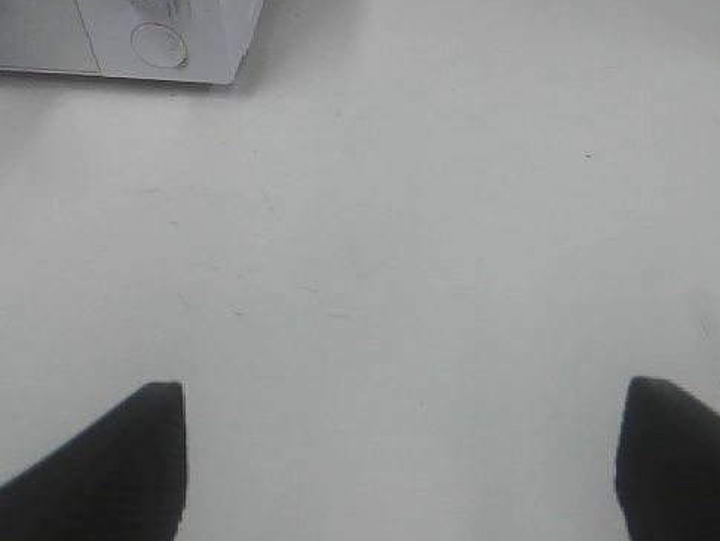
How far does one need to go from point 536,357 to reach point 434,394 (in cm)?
6.2

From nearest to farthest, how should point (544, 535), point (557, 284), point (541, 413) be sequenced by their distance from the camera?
point (544, 535) < point (541, 413) < point (557, 284)

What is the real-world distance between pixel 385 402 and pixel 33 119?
0.323 m

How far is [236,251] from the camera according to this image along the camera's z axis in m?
0.453

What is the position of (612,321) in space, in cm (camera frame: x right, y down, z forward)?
(14.5, 2.9, 42.0)

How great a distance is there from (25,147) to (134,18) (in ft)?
0.372

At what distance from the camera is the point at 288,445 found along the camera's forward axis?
0.378 metres

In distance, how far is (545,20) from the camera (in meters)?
0.600

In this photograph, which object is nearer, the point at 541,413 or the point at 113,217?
the point at 541,413

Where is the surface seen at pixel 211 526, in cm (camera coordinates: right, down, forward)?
(-6.8, 11.8, 35.5)

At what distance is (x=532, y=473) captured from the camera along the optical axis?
0.367 meters

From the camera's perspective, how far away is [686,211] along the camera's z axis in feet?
1.546

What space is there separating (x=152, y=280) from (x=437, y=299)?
0.545ft

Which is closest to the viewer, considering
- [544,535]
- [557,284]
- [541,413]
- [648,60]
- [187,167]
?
[544,535]

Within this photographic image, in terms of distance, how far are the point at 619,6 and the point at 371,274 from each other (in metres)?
0.355

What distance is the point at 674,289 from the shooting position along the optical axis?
434mm

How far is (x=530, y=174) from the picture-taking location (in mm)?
491

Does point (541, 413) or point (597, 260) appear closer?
point (541, 413)

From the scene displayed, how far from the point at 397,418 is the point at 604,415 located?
109 millimetres

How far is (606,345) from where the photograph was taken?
0.410 meters

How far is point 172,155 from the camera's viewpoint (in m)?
0.503

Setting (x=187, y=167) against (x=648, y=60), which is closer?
(x=187, y=167)

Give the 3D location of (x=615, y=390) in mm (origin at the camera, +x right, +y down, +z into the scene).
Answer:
(137, 64, 394)
